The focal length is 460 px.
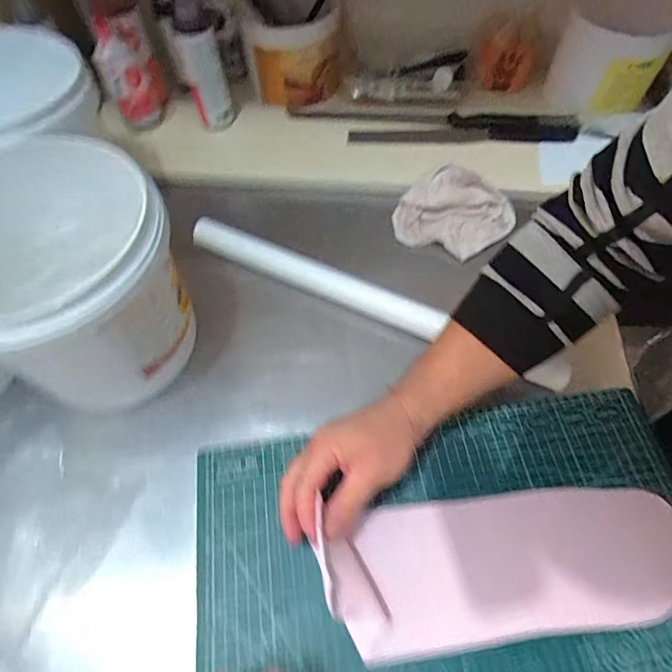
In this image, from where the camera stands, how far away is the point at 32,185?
38.3 centimetres

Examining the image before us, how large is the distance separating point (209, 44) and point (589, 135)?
0.539 metres

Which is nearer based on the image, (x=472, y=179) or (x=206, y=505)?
(x=206, y=505)

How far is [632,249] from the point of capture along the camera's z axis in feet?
1.036

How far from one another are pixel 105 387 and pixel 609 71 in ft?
2.462

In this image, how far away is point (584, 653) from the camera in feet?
1.187

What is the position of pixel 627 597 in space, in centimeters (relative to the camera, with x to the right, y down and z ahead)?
(24.2, 21.7, 37.9)

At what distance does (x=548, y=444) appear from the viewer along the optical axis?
1.473 feet

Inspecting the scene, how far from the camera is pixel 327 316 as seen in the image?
0.543 metres

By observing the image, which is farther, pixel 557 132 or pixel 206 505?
pixel 557 132

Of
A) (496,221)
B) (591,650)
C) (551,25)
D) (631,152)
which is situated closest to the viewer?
(631,152)

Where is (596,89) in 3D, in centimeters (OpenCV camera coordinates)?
(36.3, -34.4, 63.8)

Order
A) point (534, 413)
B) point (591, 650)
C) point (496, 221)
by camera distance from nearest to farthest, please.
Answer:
point (591, 650), point (534, 413), point (496, 221)

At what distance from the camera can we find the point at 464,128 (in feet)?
2.237

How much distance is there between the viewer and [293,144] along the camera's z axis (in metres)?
0.672

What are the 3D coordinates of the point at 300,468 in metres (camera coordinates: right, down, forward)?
(-0.030, 0.111, 0.384)

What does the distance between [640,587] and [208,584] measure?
0.365 meters

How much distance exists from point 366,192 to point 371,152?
0.072 metres

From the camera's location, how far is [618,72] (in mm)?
616

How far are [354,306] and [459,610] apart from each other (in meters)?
0.314

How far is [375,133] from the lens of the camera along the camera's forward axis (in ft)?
2.248

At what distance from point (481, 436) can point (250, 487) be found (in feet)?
0.758

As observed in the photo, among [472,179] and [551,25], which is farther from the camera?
[551,25]
